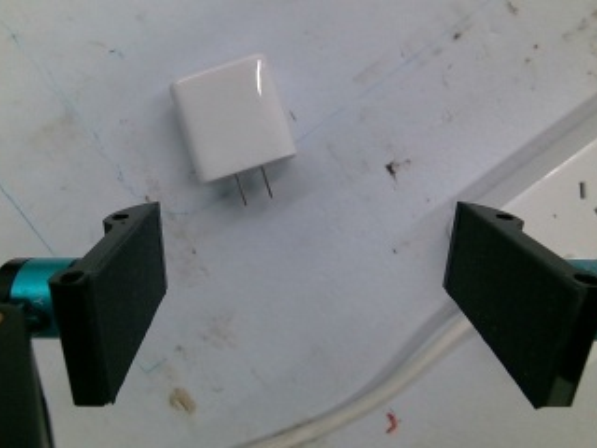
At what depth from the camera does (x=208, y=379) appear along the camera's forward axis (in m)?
0.208

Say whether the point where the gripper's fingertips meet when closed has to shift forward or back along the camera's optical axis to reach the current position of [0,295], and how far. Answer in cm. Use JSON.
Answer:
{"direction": "back", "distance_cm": 3.9}

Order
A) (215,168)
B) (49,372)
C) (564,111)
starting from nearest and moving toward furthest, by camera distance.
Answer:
(215,168) → (49,372) → (564,111)

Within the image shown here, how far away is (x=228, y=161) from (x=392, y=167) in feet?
0.283

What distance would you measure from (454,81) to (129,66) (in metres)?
0.166

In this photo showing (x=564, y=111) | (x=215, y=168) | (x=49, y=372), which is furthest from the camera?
(x=564, y=111)

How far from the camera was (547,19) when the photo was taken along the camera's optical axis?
0.717ft

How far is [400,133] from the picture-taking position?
8.37 inches

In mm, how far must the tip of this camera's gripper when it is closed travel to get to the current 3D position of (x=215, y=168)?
82

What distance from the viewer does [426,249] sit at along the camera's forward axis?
0.216 meters

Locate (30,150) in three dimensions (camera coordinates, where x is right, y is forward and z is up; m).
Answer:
(-0.135, 0.194, 0.037)

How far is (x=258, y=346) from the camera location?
210 mm

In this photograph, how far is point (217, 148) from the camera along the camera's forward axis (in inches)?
7.02

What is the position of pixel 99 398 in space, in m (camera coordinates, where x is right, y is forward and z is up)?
(-0.036, 0.071, -0.032)

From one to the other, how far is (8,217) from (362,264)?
7.19 inches

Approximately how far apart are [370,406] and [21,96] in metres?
0.240

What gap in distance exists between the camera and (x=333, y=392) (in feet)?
0.704

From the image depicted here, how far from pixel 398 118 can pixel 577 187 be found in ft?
0.285

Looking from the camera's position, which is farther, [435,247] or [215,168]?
[435,247]

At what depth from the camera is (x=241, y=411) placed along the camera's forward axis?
0.690 feet

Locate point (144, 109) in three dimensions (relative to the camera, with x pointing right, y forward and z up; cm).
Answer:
(-7.8, 19.9, 5.8)

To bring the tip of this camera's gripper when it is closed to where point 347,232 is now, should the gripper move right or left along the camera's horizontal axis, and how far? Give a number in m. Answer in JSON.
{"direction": "right", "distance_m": 0.023}

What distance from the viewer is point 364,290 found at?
21.4 cm

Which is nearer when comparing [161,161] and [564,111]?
[161,161]

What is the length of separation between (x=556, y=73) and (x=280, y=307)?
0.620 feet

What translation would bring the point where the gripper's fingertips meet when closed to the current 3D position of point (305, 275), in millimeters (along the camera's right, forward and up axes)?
(1, 99, -24)
